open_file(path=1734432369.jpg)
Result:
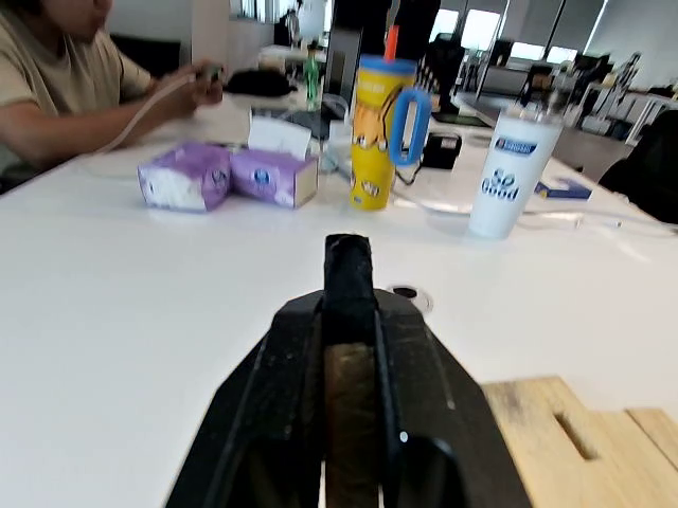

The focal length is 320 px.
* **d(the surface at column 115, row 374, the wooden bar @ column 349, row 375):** 0.262 metres
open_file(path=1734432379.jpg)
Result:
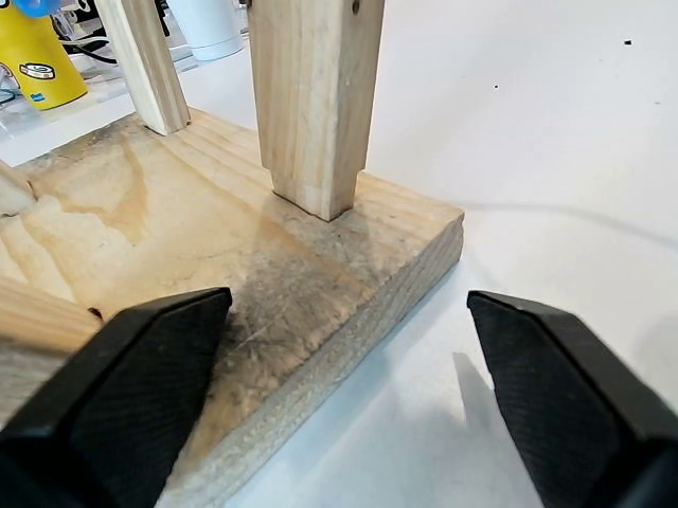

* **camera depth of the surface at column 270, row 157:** 0.138 metres
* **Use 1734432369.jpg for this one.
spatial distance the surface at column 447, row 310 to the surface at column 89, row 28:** 0.960 metres
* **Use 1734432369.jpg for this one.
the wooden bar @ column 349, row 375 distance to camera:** 0.076 metres
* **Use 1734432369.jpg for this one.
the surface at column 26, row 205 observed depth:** 0.455 metres
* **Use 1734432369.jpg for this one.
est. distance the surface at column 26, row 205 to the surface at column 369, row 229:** 0.498 metres
